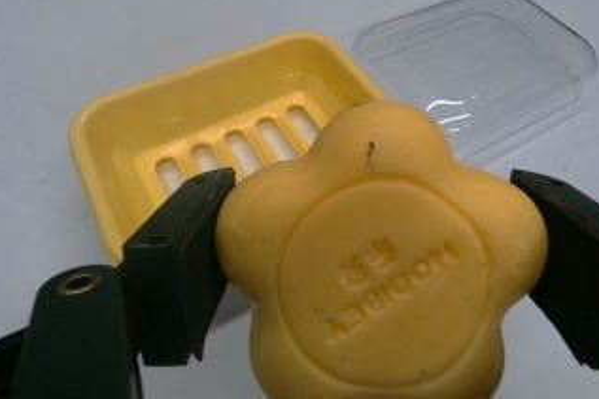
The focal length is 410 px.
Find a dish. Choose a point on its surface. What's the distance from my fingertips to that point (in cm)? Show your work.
Where the fingertips would meet: pixel (365, 199), depth ≈ 11.4 cm
Dish: pixel (203, 135), depth ≈ 20.3 cm
Ahead = object depth - fingertip depth = 20.3 - 11.4 = 8.9 cm
Right of the fingertips ≈ -7.3 cm
Down from the fingertips ≈ -2.6 cm
Straight-line distance = sqrt(ahead^2 + right^2 + down^2) = sqrt(8.9^2 + (-7.3)^2 + (-2.6)^2) = 11.8 cm
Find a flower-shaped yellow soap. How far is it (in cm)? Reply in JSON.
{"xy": [382, 258], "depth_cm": 6.7}
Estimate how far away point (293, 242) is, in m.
0.07
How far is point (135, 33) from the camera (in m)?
0.26
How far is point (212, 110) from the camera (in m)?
0.20
